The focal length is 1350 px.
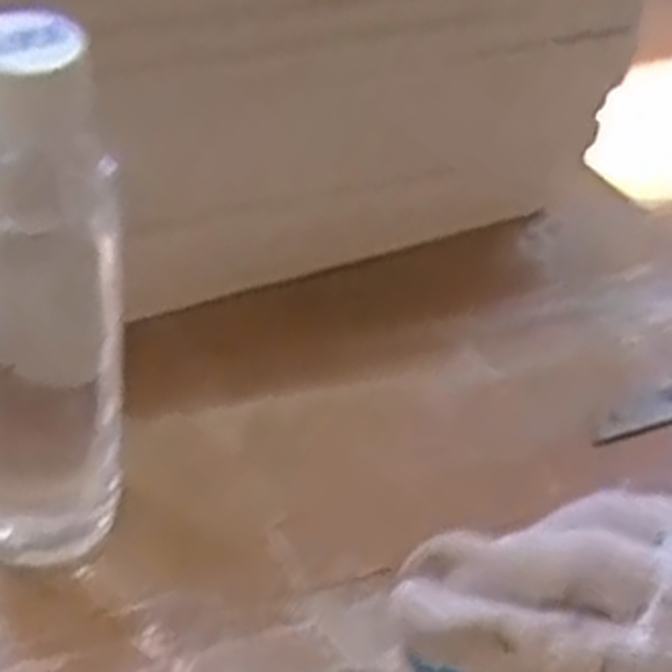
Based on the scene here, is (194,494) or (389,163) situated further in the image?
(389,163)

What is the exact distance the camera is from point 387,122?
1.872 feet

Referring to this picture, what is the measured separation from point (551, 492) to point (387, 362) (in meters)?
0.09

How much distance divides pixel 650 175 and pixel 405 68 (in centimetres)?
44.2

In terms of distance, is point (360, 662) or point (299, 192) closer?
point (360, 662)

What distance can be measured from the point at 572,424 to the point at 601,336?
0.06 metres

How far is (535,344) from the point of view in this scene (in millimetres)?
582

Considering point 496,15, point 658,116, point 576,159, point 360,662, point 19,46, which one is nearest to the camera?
point 19,46

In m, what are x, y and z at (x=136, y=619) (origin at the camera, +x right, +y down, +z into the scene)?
(-0.066, 0.095, 0.441)

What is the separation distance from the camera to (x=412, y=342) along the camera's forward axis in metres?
0.58

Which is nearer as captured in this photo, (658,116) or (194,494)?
(194,494)

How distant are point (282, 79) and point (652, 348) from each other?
19.7 centimetres

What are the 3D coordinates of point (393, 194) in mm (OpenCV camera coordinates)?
(25, -61, 595)

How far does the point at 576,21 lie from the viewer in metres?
0.56

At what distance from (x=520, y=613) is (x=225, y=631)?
0.12 meters

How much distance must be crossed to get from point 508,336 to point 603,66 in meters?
0.12

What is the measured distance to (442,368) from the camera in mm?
564

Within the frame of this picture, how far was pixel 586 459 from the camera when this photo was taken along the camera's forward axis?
53.3cm

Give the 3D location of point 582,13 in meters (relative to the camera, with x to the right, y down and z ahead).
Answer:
(0.097, -0.128, 0.555)

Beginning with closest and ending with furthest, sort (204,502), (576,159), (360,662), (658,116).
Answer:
1. (360,662)
2. (204,502)
3. (576,159)
4. (658,116)

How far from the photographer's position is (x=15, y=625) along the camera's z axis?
17.17 inches

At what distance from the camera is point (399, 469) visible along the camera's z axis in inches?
19.79

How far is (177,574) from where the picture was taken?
18.02 inches
